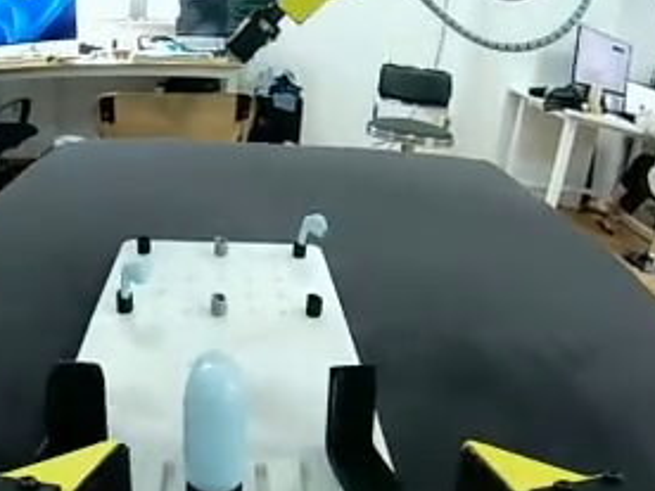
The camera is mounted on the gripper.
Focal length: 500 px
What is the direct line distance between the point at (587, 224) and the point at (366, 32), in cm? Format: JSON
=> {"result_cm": 182.8}
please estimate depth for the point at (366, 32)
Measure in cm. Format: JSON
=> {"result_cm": 266.8}
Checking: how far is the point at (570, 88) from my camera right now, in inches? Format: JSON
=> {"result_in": 91.6}
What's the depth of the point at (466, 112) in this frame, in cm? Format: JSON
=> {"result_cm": 288.0}
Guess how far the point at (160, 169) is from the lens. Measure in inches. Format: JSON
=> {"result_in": 22.5}
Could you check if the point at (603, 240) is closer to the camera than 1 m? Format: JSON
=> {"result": false}
